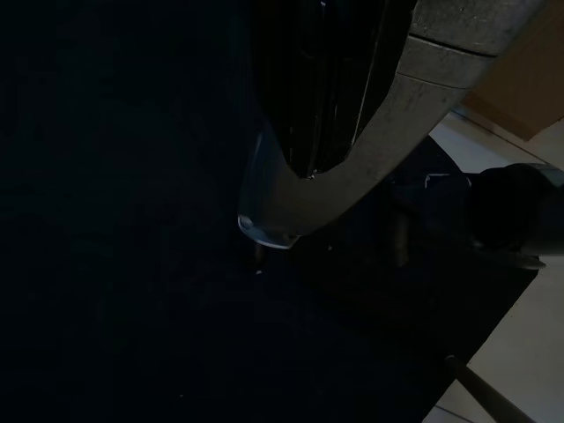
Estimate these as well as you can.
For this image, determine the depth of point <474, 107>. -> About 0.775 meters
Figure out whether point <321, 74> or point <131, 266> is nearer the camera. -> Point <321, 74>
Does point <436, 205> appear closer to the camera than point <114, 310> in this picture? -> Yes
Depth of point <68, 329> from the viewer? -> About 0.537 meters
